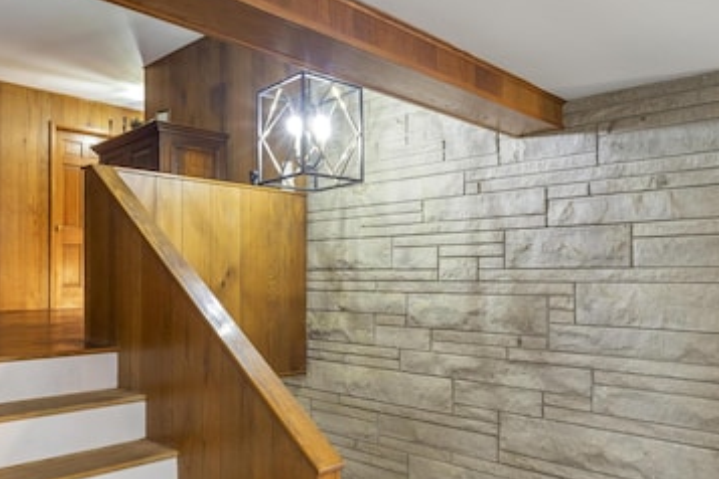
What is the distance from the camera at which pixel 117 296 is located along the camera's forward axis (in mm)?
2613

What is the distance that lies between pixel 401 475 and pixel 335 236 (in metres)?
1.50

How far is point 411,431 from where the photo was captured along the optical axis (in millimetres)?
3469

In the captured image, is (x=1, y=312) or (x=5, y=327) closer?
(x=5, y=327)

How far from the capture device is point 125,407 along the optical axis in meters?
2.32

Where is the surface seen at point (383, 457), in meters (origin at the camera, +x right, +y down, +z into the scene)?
(0.13, 1.31, 3.60)

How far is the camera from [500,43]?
236 centimetres

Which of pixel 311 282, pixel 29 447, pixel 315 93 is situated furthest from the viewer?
pixel 311 282

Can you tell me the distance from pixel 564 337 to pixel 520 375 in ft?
0.99

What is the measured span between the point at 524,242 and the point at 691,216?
726mm

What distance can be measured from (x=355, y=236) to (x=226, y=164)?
135cm

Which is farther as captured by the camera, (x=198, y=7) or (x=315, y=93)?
(x=315, y=93)

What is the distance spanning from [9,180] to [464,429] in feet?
15.7

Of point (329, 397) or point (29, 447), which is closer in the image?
point (29, 447)

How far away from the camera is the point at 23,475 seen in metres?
1.93

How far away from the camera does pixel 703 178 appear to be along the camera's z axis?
8.63ft

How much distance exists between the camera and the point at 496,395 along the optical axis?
3144 millimetres

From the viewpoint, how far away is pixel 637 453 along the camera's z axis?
2714 mm

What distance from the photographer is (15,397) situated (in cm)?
225

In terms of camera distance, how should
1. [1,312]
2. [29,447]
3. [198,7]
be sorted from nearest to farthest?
[198,7] < [29,447] < [1,312]

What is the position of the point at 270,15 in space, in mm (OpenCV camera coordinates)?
(-257, -637, 1724)

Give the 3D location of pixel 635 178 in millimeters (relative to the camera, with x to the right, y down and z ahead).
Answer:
(1214, -269, 2797)

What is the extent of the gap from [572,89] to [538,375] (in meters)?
1.36
